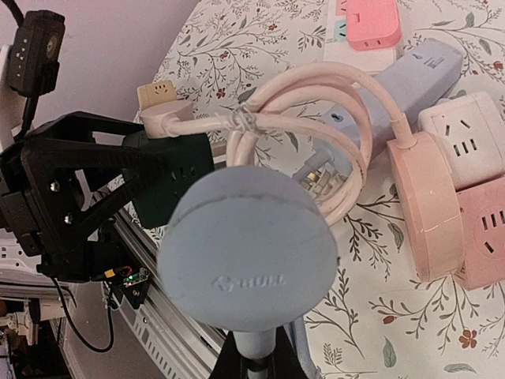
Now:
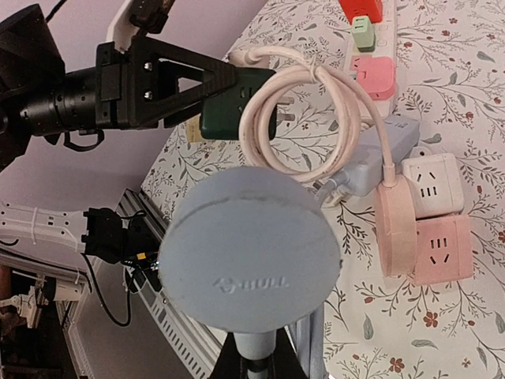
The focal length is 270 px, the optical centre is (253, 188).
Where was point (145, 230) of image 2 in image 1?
[115, 238]
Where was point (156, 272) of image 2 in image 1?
[131, 287]
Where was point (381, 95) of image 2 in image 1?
[384, 42]
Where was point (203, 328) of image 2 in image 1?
[189, 351]
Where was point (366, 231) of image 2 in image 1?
[380, 229]
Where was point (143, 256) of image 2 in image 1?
[111, 273]
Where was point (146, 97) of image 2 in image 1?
moved
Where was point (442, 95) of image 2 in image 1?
[459, 40]
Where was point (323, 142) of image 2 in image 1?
[310, 111]
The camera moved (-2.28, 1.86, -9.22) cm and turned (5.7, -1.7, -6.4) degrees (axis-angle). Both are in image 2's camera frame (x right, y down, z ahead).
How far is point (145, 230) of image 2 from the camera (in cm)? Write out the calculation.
Same point in image 1: (115, 238)
Lens distortion: too large to triangulate
Depth ≈ 53.4 cm
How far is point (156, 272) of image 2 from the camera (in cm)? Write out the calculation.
Same point in image 1: (131, 287)
Lens distortion: too large to triangulate
Depth ≈ 47.0 cm
